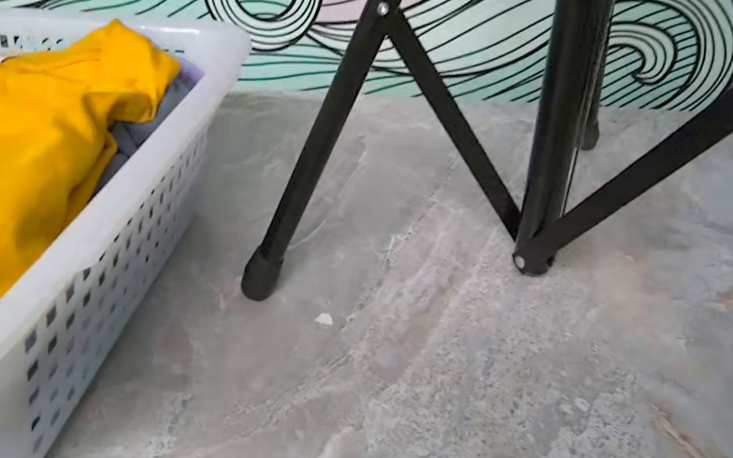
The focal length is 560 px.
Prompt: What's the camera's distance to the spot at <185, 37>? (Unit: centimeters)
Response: about 33.0 centimetres

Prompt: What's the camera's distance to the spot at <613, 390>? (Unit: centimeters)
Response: about 27.1 centimetres

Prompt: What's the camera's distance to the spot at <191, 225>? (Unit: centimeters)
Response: about 33.6 centimetres

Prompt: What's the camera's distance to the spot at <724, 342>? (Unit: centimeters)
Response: about 29.4 centimetres

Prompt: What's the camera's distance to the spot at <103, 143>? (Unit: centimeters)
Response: about 27.7 centimetres

